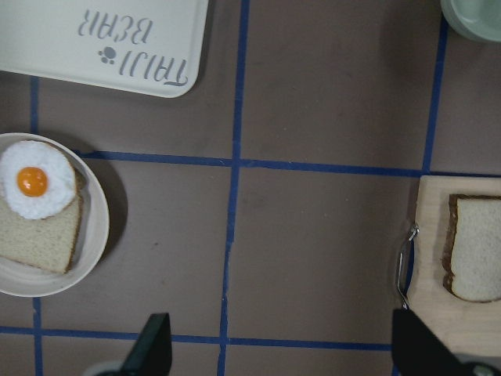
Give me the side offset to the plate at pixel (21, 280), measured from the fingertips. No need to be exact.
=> Left: 12 in.
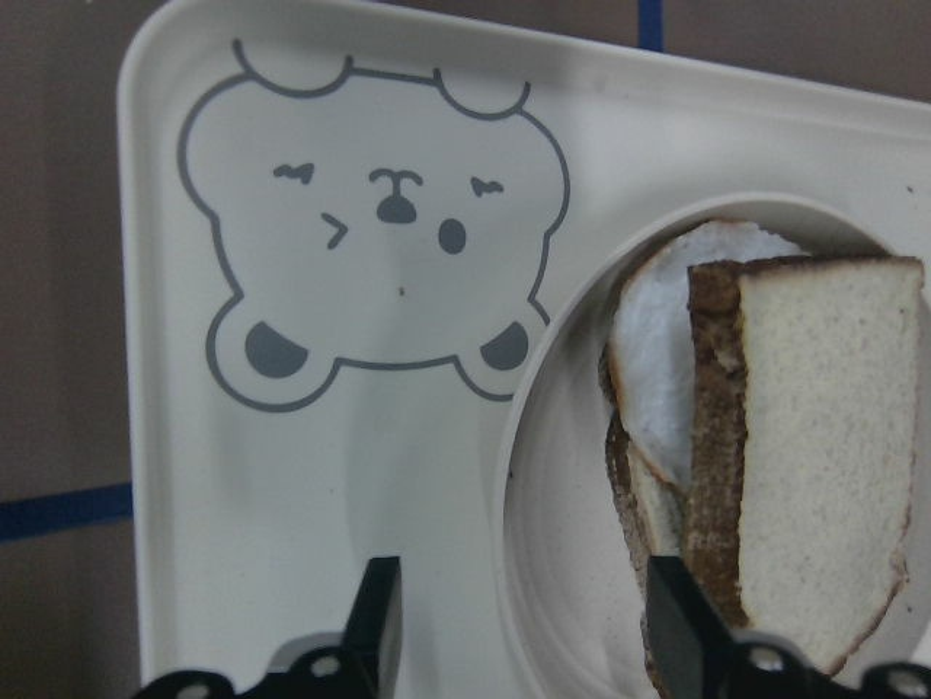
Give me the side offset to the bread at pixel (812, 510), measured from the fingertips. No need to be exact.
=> Right: 3 in.
